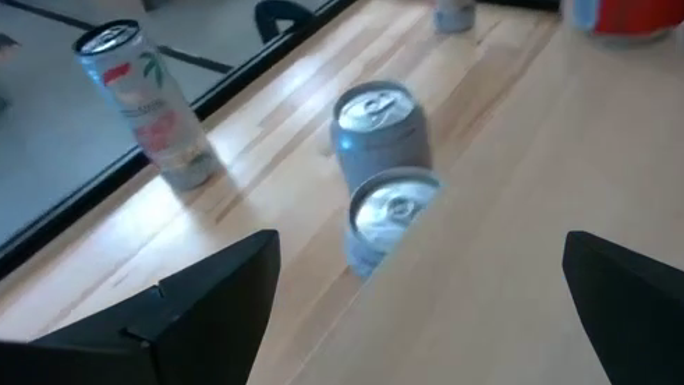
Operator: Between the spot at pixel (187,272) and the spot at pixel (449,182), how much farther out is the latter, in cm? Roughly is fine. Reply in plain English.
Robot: With the spot at pixel (187,272) set to zero depth, the spot at pixel (449,182) sits at 11 centimeters.
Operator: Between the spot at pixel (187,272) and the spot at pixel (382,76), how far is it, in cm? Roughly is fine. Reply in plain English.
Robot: A straight line from the spot at pixel (382,76) to the spot at pixel (187,272) would be 47 centimeters long.
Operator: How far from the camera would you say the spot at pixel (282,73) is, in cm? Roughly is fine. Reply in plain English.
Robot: From the viewpoint of this photo, the spot at pixel (282,73) is 58 centimeters away.
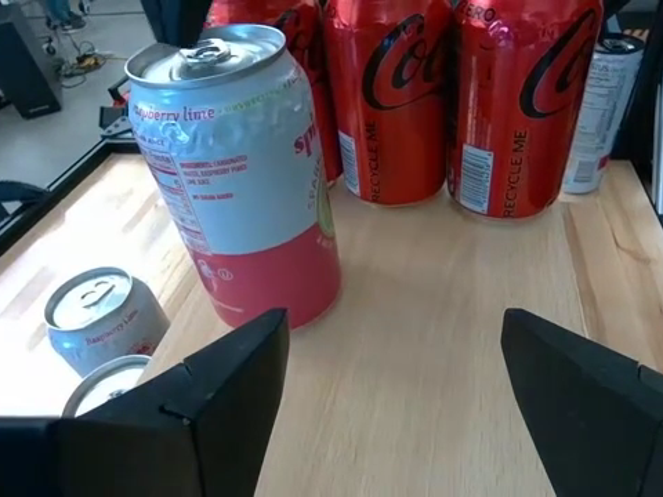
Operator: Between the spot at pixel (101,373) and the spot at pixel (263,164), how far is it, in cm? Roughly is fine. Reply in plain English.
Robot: A straight line from the spot at pixel (263,164) to the spot at pixel (101,373) would be 17 centimeters long.
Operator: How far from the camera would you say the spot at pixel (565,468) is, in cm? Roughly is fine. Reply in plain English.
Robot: From the viewpoint of this photo, the spot at pixel (565,468) is 8 centimeters away.
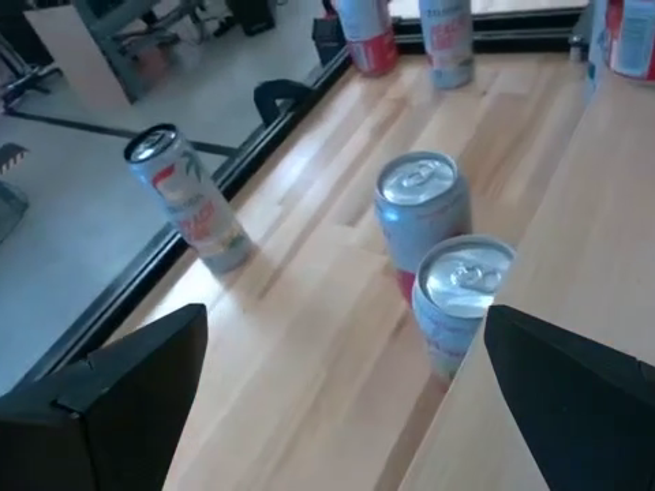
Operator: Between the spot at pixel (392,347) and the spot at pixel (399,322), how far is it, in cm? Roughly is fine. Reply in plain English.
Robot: A straight line from the spot at pixel (399,322) to the spot at pixel (392,347) would be 2 centimeters long.
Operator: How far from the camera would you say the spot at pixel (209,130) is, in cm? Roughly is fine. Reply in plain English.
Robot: From the viewpoint of this photo, the spot at pixel (209,130) is 272 centimeters away.
